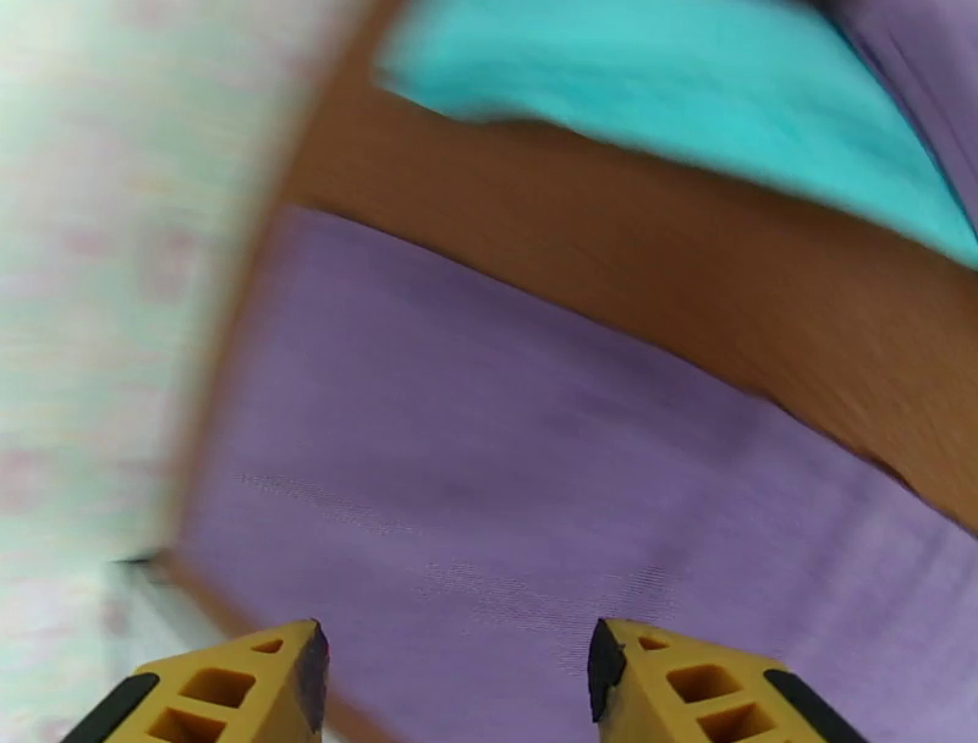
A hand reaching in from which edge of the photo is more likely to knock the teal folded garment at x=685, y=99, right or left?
right

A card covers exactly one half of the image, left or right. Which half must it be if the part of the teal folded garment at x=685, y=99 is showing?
left

